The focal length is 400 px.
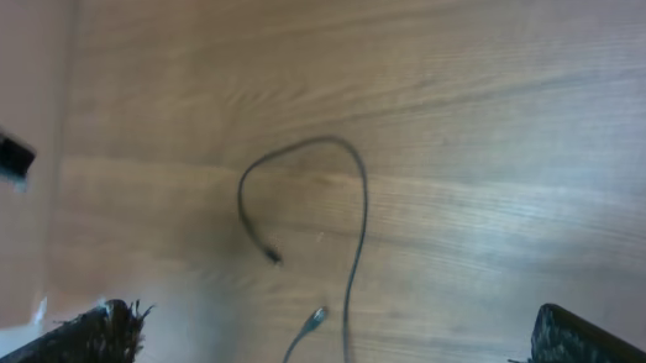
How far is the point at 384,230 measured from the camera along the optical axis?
0.495m

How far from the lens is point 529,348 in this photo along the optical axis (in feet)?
1.317

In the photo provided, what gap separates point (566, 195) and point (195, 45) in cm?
62.1

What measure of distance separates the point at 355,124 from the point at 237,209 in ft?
0.764

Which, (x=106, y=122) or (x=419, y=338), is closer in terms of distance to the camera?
(x=419, y=338)

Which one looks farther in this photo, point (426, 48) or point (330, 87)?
point (330, 87)

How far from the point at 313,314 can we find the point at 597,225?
0.352 m

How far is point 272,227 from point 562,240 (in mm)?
371

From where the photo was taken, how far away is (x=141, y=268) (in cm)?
74.3

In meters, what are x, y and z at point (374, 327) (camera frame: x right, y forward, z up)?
(0.064, 0.493, -0.180)

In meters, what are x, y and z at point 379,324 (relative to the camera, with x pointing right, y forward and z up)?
(0.070, 0.491, -0.175)

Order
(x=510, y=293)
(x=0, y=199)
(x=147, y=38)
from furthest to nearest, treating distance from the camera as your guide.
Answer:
(x=0, y=199), (x=147, y=38), (x=510, y=293)

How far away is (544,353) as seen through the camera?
0.287 feet

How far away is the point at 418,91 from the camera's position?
48.6 centimetres

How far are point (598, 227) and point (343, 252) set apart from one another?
286mm

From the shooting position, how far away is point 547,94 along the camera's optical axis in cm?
40.9

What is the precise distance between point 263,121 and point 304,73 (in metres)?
0.097

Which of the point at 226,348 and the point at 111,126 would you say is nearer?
the point at 226,348

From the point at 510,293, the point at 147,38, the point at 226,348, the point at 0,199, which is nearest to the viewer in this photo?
the point at 510,293

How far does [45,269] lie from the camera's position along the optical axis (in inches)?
36.40

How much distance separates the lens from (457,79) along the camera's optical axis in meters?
0.461

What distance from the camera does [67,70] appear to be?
0.932 metres

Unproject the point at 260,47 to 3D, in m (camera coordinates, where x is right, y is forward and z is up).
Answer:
(-0.098, 0.629, 0.210)
